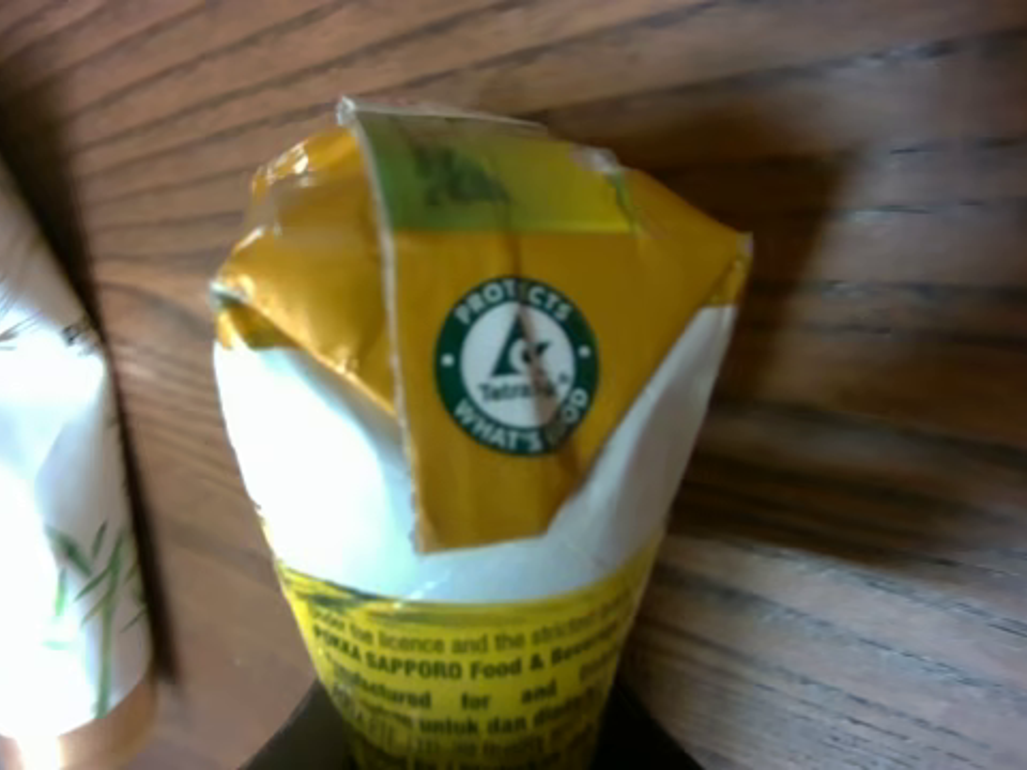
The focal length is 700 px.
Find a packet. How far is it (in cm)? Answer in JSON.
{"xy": [476, 289], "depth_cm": 5.3}
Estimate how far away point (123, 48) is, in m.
0.13
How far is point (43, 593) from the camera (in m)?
0.18
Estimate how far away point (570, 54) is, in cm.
8.7
